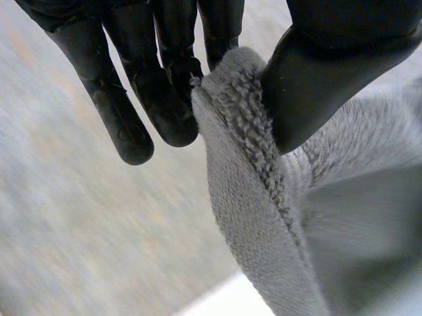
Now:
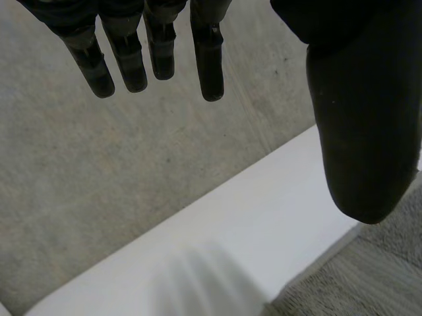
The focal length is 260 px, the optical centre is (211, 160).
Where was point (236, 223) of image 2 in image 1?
out of view
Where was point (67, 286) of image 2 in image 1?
out of view
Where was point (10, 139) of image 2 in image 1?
[67, 224]
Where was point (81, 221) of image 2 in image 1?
[122, 302]
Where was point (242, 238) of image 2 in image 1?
out of view
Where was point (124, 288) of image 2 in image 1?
out of view
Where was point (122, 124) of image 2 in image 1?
[166, 208]
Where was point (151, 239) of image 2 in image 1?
out of view
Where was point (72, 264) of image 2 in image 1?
out of view
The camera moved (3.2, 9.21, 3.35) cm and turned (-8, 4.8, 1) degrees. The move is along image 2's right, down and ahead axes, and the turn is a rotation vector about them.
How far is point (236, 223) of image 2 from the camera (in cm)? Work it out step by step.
Same point in image 1: out of view, so can't triangulate
Estimated depth ~ 38.4 cm
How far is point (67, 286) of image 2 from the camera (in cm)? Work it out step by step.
Same point in image 1: out of view, so can't triangulate
Estimated depth ~ 44.7 cm
